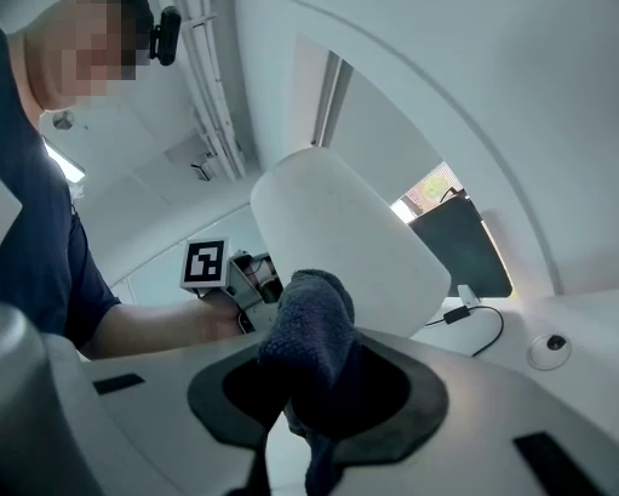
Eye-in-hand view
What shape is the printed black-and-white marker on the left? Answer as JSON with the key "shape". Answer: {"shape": "square"}
Find the distance between the spot @ (351, 237) and the camera. [cm] Round it. Answer: 13
Say which is nearer to the lens: the spot at pixel (287, 188) or the spot at pixel (218, 192). Answer: spot at pixel (287, 188)
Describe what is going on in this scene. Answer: A gripper holds a dark blue piece of fabric in a mostly white room. Someone in a dark top is at the left, near a black-and-white printed marker. Behind the fabric is a large white panel with rounded corners, and a black cable lies on a white surface to the right.
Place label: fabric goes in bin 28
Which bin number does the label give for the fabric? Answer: Bin 28
Taking depth into account, what's the distance between the spot at pixel (298, 87) and the spot @ (351, 237)? [cm] Round it. Answer: 93
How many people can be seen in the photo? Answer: One person can be seen.
Depth check: is the spot at pixel (205, 189) in front of the spot at pixel (224, 357) from the camera's point of view? Return a boolean. Answer: false
